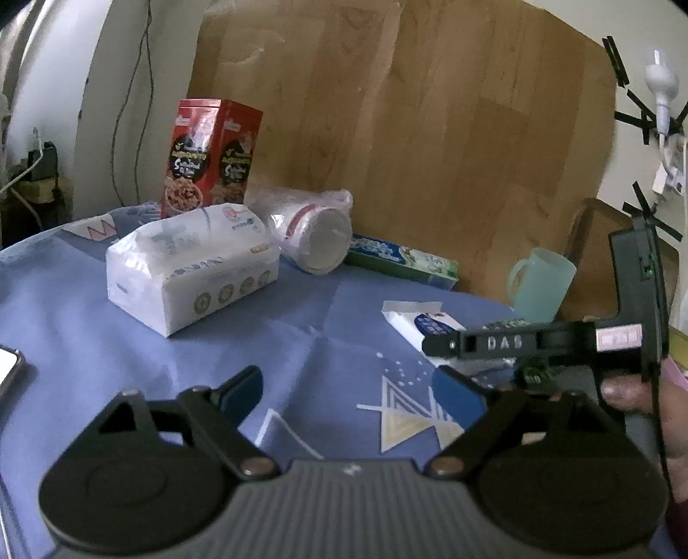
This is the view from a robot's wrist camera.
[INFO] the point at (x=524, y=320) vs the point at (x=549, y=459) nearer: The point at (x=549, y=459)
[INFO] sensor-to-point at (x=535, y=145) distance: 42 cm
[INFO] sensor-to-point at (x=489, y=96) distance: 40 cm
